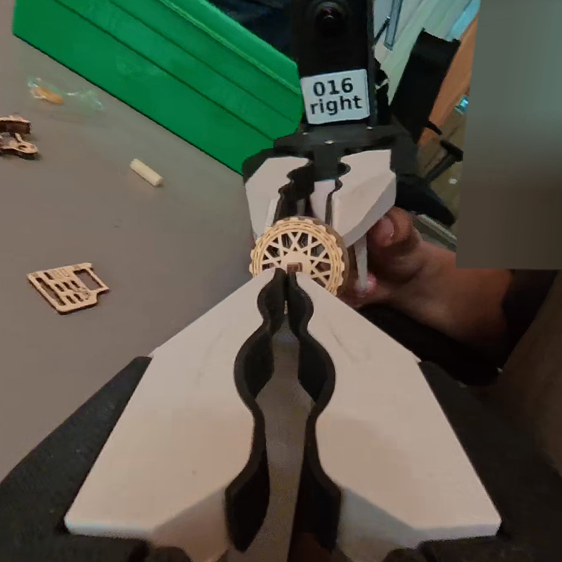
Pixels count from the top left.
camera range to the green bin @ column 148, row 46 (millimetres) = 455
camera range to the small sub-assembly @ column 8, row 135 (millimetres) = 325
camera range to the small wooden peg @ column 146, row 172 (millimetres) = 379
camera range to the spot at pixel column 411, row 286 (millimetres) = 345
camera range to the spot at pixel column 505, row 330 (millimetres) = 391
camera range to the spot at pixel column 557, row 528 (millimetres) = 60
